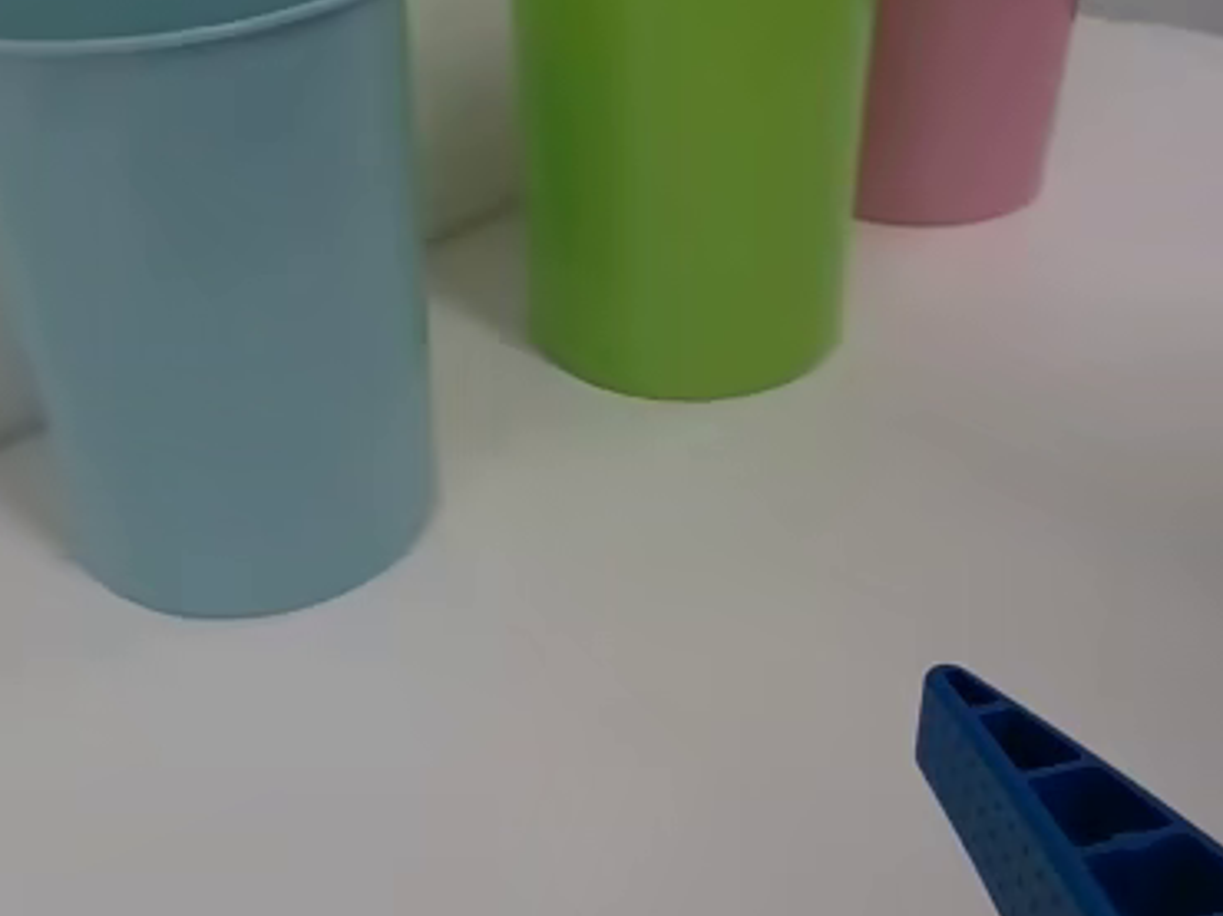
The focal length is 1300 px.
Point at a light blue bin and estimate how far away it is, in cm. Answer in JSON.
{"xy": [199, 206], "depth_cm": 39.6}
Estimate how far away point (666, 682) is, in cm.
43.6
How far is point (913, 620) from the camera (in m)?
0.449
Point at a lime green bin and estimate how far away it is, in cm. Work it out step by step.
Location: (692, 54)
Edges: (523, 107), (861, 107)
Span in pixels = 861 − 523 = 338 px
Physical span ≈ 14.2 cm
Depth = focal length × physical span / span in pixels = 1300 × 14.2 / 338 = 54.6 cm
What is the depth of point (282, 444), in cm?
44.9
